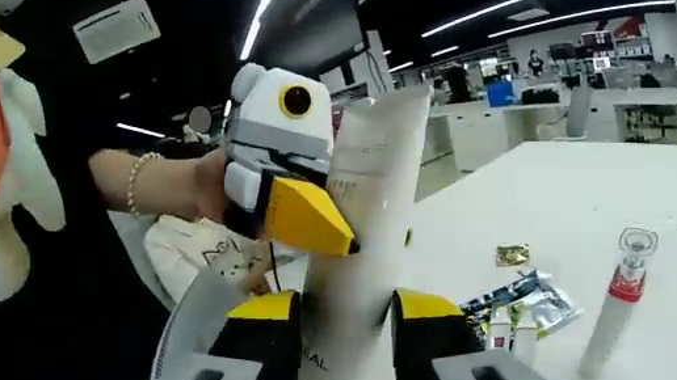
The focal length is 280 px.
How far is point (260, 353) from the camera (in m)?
0.063
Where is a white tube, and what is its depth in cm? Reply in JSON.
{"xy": [374, 168], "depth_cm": 10.5}
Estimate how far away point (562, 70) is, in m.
4.072
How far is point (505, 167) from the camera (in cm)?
86.7
